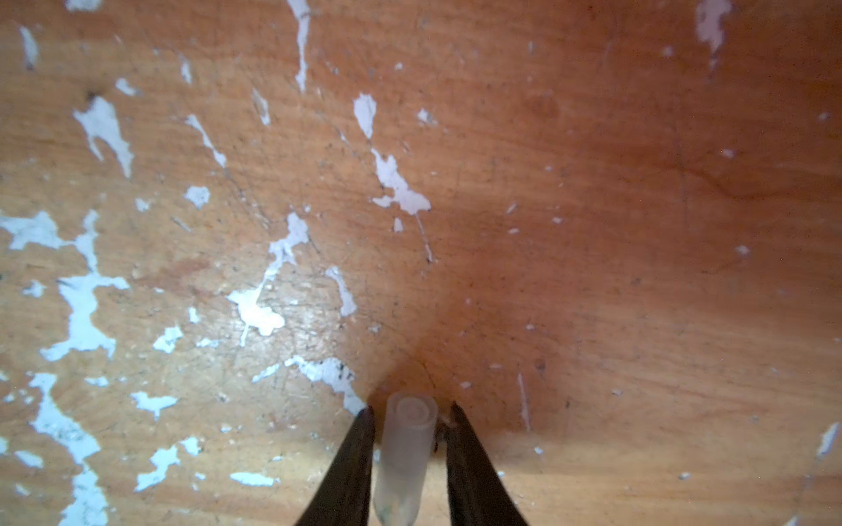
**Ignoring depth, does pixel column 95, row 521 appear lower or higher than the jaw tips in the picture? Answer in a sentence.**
In the picture, pixel column 95, row 521 appears lower than the jaw tips.

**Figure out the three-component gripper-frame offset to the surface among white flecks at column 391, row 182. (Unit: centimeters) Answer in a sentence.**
I'd say 0.4 cm to the left, 6.7 cm up and 2.0 cm forward.

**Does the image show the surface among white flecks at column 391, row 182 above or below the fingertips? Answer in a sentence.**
The surface among white flecks at column 391, row 182 appears above the fingertips in the image.

